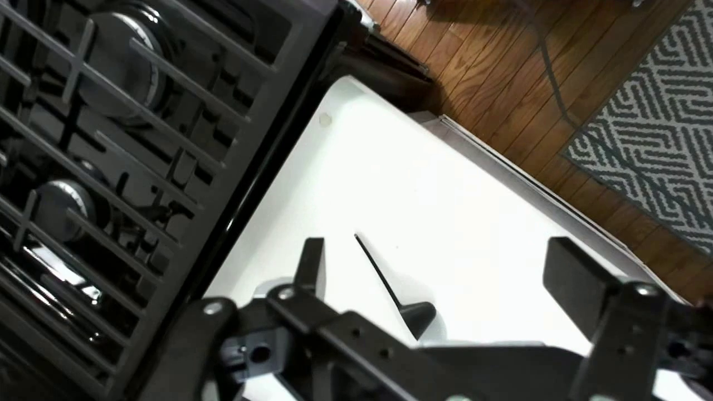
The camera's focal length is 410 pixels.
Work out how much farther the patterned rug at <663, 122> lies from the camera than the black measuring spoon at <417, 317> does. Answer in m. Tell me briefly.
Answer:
0.703m, approximately.
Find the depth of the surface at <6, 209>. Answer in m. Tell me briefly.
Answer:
About 0.462m from the camera.
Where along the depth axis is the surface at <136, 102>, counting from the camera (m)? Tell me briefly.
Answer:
0.389m, roughly.
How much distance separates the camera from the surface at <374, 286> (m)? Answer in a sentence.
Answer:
I'd estimate 0.398m.
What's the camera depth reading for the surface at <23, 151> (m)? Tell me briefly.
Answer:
Close to 0.482m.
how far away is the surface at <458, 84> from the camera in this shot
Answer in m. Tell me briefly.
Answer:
Approximately 1.190m.
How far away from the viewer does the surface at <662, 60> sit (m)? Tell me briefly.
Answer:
1.043m from the camera.
